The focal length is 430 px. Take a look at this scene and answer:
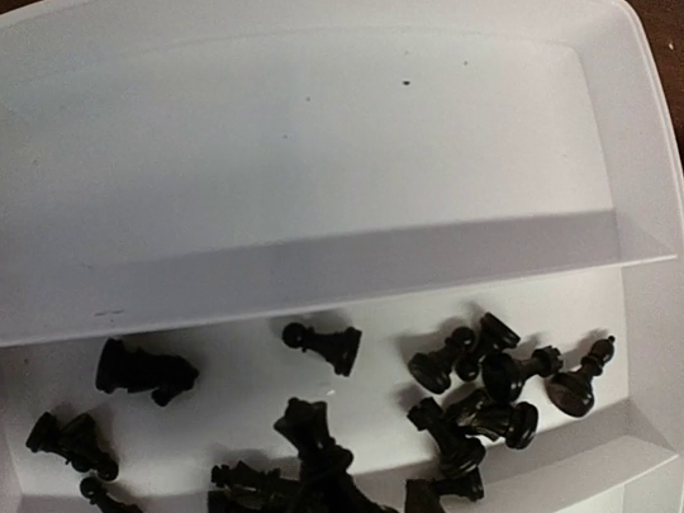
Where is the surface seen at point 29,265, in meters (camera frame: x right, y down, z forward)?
(-0.113, 0.002, 0.126)

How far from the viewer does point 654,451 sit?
0.127m

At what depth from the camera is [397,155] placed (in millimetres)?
145

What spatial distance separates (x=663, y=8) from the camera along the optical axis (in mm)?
179

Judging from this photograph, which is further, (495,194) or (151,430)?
(495,194)

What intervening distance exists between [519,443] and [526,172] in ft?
0.327

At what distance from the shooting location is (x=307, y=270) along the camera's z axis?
13.8cm

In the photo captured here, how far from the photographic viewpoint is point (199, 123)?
0.451ft

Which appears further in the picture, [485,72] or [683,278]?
[485,72]

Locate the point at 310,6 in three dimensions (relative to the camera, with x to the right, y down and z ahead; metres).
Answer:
(-0.011, -0.085, 0.128)

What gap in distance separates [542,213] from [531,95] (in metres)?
0.050

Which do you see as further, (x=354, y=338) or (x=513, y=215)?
(x=513, y=215)

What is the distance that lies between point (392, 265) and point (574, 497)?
106mm

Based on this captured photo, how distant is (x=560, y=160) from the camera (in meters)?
0.154

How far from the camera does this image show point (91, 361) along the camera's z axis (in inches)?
4.99

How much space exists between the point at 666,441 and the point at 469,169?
137 millimetres

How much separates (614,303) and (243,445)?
0.509 feet

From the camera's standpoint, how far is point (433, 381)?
0.424ft

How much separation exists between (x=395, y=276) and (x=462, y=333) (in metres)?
0.030

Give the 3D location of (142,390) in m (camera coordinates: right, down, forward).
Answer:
(-0.063, 0.041, 0.120)

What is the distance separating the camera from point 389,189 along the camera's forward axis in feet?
0.471
